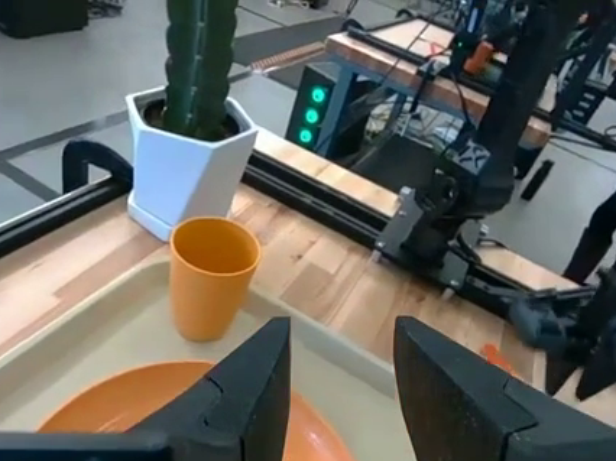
If the image is split into two equal columns numbered 0 and 1 from the left, which holds the orange cup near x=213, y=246, column 0 or column 1?
column 0
If you covered the right half of this photo with your hand, would most of the orange cup still be visible?
yes
